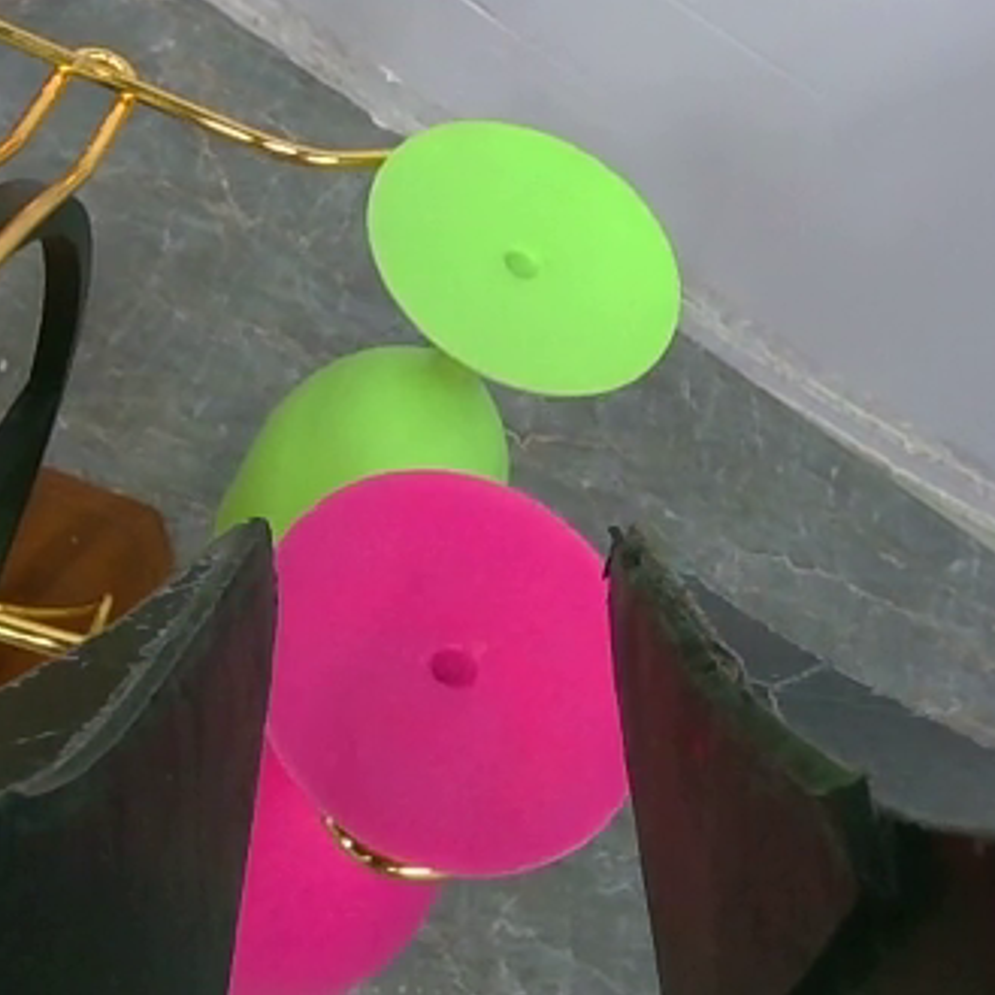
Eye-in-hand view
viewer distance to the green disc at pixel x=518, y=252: 0.27 meters
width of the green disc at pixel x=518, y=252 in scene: 0.08 meters
